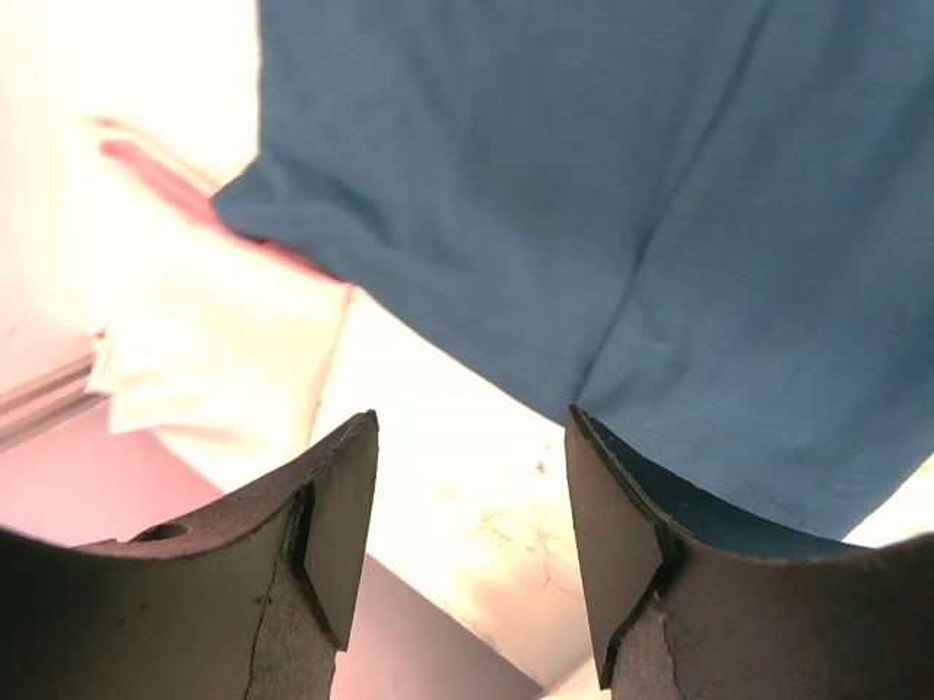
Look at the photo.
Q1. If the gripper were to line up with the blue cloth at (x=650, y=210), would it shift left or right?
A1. right

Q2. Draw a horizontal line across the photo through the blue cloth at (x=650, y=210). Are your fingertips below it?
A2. yes

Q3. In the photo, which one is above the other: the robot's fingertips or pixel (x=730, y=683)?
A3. the robot's fingertips

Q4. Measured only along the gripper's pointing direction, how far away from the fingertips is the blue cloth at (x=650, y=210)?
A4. about 0.096 metres

